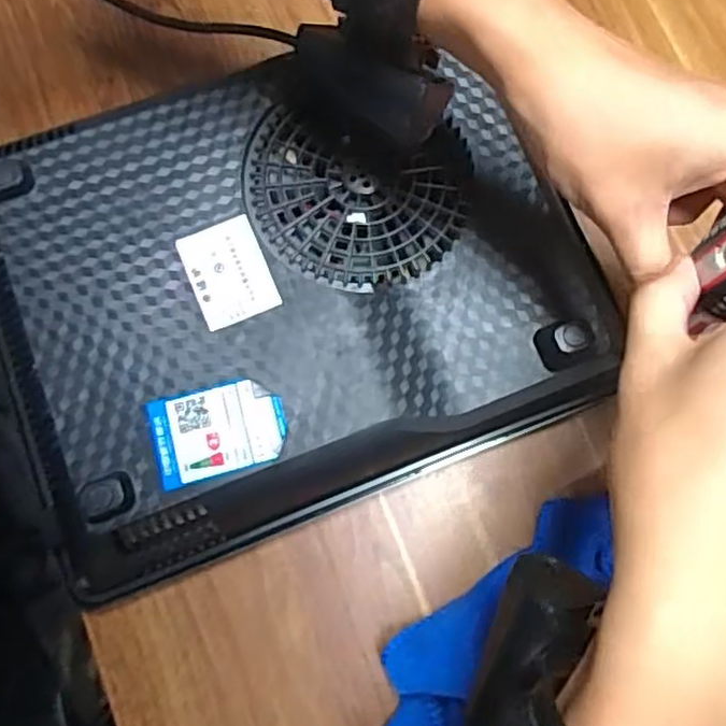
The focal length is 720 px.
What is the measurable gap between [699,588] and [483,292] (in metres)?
0.229

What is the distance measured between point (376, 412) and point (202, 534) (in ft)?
0.385

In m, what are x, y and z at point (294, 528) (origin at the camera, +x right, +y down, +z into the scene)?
(-0.038, 0.093, 0.415)

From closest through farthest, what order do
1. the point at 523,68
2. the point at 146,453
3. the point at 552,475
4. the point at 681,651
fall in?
the point at 681,651 → the point at 523,68 → the point at 146,453 → the point at 552,475

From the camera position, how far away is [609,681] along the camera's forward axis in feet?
0.642

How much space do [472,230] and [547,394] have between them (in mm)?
100

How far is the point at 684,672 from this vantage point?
0.188 metres

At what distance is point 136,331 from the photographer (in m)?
0.388

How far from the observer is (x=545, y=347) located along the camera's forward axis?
38.4 centimetres

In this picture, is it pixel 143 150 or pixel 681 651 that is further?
pixel 143 150

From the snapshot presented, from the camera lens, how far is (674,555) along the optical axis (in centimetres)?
19.5

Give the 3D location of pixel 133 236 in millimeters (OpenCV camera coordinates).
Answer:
(-124, -70, 399)

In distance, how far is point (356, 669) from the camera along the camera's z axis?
0.396 m

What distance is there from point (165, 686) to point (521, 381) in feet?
0.831

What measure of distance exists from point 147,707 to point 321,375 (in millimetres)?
202

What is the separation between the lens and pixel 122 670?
40.8cm

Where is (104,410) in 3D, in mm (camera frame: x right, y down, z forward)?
(-131, 24, 379)

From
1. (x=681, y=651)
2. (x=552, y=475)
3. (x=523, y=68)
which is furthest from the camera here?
(x=552, y=475)

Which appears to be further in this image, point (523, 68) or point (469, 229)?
point (469, 229)

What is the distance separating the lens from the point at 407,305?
39.5cm

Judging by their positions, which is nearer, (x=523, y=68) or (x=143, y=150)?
(x=523, y=68)

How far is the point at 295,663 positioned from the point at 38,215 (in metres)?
0.280

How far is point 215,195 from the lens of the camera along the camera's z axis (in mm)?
400
